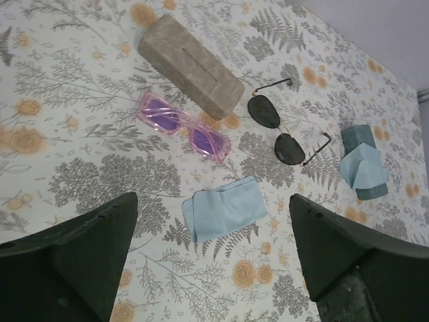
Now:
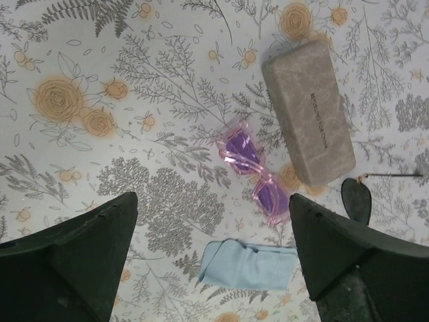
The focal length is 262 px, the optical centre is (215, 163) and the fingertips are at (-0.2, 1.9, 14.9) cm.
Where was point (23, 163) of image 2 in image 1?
out of view
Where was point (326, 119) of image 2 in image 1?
[203, 61]
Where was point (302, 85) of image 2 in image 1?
[172, 45]
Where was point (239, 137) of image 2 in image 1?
[153, 102]
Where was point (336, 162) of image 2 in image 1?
[230, 88]
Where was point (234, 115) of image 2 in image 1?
[138, 92]
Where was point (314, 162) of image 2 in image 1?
[215, 94]
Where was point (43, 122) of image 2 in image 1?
out of view
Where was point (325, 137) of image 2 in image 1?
[211, 74]
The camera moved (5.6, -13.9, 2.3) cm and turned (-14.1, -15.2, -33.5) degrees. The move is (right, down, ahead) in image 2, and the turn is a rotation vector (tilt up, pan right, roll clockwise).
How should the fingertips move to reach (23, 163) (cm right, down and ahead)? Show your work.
Match in image 1: out of view, so can't triangulate
Depth ≈ 26.3 cm
Right of the camera ≈ -19.5 cm
Down from the camera ≈ 0.0 cm
Offset = (right, down, depth) - fingertips = (-19.5, 0.0, 26.3) - (-0.2, 1.9, 14.9) = (-19.3, -1.9, 11.4) cm
Between the fingers? no
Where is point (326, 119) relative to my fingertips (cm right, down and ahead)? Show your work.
Match in image 1: (203, 61)
Lens distortion: small
With the camera's turn undone = (203, 61) rotated by (14.1, 15.2, 33.5) degrees = (365, 7)
Parallax in y = 7 - 119 = -112 px
Pixels from centre = 7 - 163 = -156 px
Depth = (focal length · move down - pixels from centre · move ahead) / parallax = (262 · (-13.9) - (-156) · 2.3) / (-112) = (-3641.8 - (-358.8)) / (-112) = -3283 / (-112) = 29.3 cm
Right of the camera = (x - centre x) · depth / focal length = (326 - 215) · 29.3 / 262 = 12.4 cm
Down from the camera = (y - centre y) · depth / focal length = (119 - 163) · 29.3 / 262 = -4.9 cm
Offset = (right, down, depth) - fingertips = (12.4, -4.9, 29.3) - (-0.2, 1.9, 14.9) = (12.6, -6.8, 14.4) cm
Between the fingers? no
